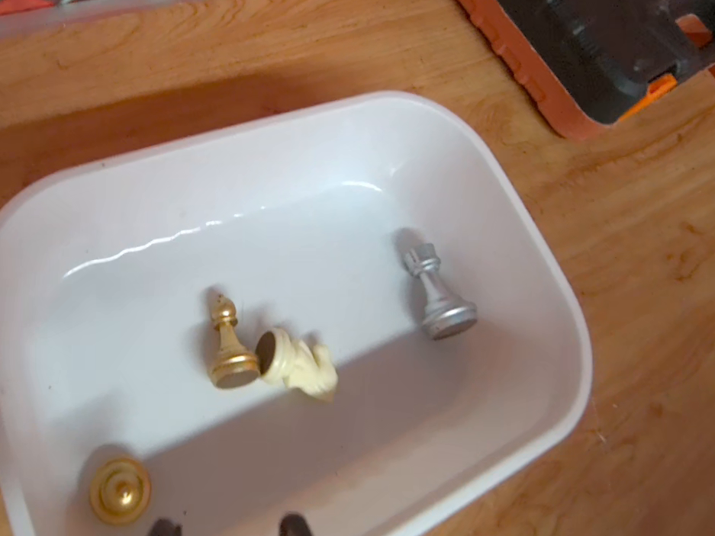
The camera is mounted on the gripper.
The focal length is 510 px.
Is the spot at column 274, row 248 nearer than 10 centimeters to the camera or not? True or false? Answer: False.
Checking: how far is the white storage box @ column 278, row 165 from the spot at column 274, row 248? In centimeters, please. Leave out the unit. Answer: 4.2
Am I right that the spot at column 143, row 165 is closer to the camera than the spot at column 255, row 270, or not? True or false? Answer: True.
